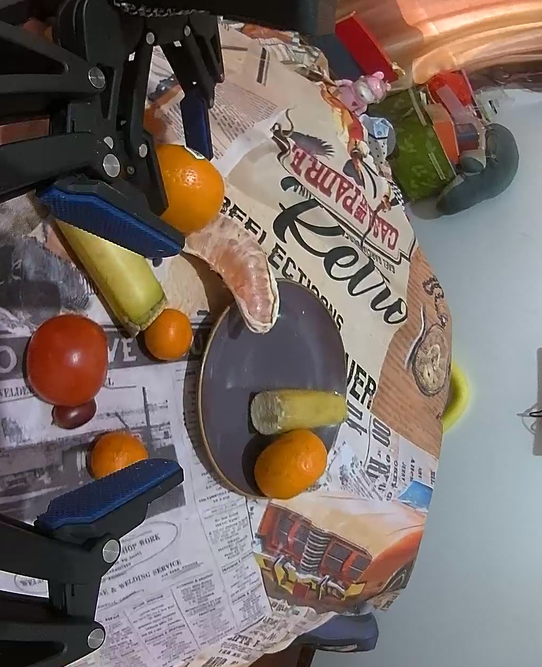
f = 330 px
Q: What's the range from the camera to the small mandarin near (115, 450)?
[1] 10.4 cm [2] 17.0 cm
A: 2
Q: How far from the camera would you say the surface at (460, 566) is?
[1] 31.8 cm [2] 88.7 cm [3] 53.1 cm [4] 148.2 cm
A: 2
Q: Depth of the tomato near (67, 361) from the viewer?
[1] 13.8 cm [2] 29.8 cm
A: 1
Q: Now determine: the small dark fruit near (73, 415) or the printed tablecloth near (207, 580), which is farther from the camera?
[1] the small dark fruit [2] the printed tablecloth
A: 2
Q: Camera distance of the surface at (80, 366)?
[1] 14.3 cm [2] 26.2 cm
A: 1
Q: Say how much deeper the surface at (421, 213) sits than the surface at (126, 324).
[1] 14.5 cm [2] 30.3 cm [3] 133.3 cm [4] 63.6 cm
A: 3
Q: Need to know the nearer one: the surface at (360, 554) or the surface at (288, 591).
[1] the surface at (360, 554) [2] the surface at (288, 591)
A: 2
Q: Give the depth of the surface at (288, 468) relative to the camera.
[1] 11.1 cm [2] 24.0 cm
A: 2
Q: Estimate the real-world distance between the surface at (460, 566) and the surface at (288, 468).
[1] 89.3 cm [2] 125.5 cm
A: 2
